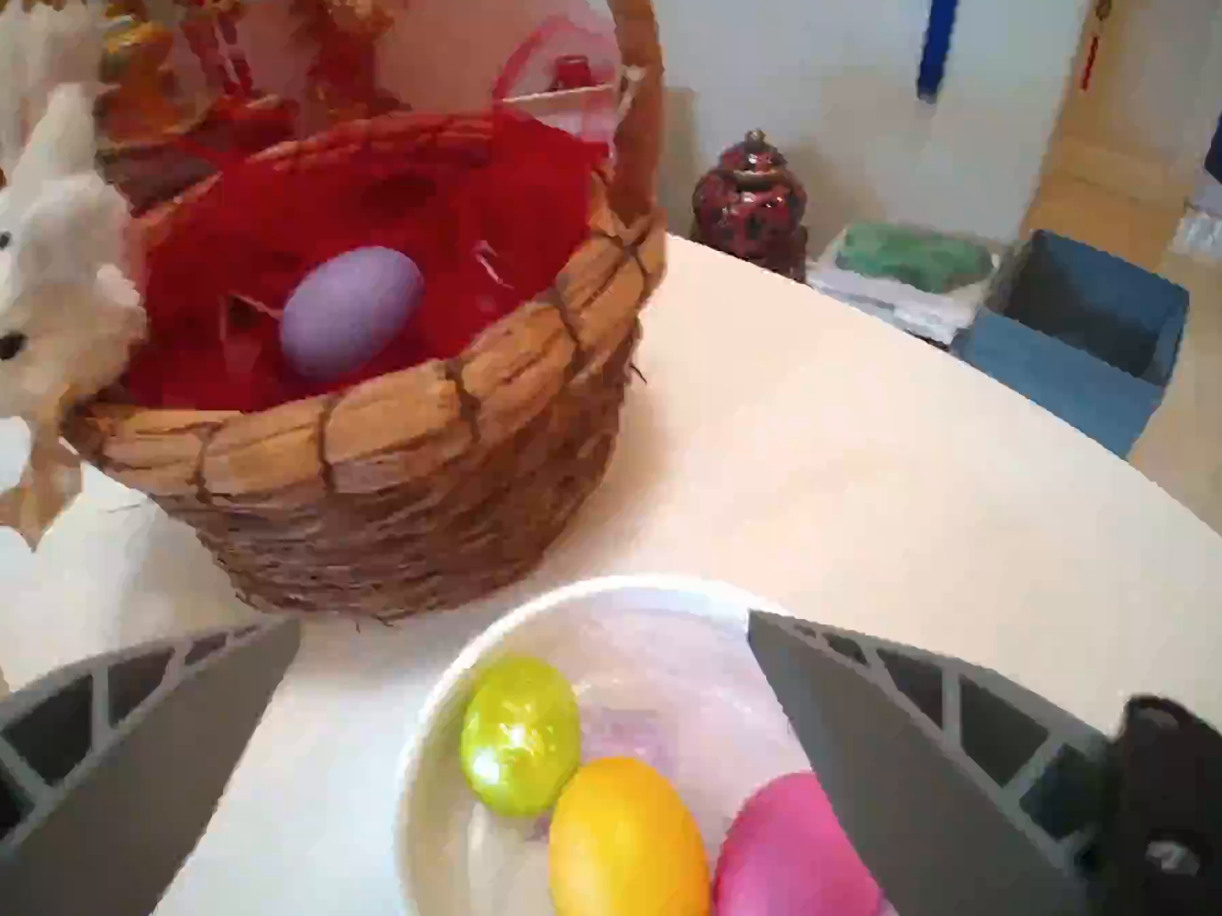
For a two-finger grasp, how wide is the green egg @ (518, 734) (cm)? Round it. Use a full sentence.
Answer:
The green egg @ (518, 734) measures 3 cm across.
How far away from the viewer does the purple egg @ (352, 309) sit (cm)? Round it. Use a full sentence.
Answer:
The purple egg @ (352, 309) is at a depth of 21 cm.
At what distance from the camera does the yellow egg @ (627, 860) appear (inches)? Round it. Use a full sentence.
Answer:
The yellow egg @ (627, 860) sits 6 in from the camera.
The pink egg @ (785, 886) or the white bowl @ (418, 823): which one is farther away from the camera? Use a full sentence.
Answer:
Comparing the white bowl @ (418, 823) and the pink egg @ (785, 886), the more distant object is the white bowl.
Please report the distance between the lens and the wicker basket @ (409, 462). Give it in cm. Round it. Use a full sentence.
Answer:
The camera sees the wicker basket @ (409, 462) at a depth of 18 cm.
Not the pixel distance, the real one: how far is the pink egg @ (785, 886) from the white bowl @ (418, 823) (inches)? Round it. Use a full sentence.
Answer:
The vector from the pink egg @ (785, 886) to the white bowl @ (418, 823) has a length of 4 in.
